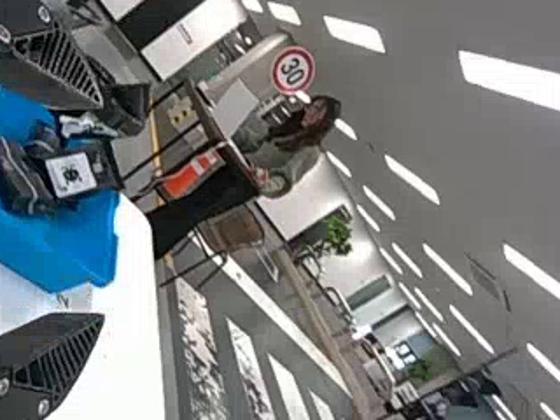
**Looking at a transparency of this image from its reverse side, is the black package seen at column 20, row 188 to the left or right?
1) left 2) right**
2)

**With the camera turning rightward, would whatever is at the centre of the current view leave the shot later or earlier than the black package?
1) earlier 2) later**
2)

